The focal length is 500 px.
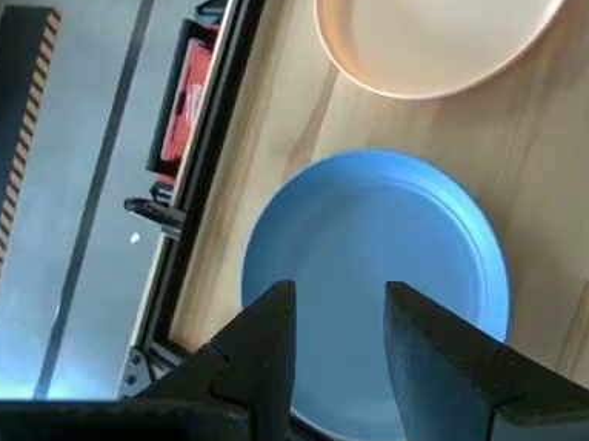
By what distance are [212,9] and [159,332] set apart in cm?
83.9

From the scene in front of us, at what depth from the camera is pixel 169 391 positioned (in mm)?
61

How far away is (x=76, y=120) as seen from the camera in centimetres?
202.8

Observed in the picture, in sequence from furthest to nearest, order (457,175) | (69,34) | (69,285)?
(69,34), (69,285), (457,175)

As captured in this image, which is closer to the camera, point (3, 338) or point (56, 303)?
point (56, 303)

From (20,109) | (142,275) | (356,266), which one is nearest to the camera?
(356,266)

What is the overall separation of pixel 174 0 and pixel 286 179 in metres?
1.607

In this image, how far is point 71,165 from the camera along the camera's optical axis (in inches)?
79.56

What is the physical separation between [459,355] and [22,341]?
94.37 inches

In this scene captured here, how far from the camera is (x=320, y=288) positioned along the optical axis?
38.1cm

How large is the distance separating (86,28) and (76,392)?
4.762ft

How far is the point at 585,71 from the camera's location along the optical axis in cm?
30.3

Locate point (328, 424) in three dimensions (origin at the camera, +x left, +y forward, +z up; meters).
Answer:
(-0.023, 0.340, -0.140)

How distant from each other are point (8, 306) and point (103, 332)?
664 millimetres

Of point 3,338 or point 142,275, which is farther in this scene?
point 3,338

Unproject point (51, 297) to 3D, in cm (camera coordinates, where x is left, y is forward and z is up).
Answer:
(98.3, 201.5, -31.1)

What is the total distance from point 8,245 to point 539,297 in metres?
2.393

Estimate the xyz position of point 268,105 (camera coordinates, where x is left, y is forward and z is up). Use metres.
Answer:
(0.023, 0.432, 0.100)

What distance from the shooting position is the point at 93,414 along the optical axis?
3.5 centimetres

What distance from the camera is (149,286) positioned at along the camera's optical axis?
461 millimetres

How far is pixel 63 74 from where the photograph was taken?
2104mm

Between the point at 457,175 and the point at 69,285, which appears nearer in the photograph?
the point at 457,175

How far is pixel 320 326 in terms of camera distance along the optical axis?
1.230 ft
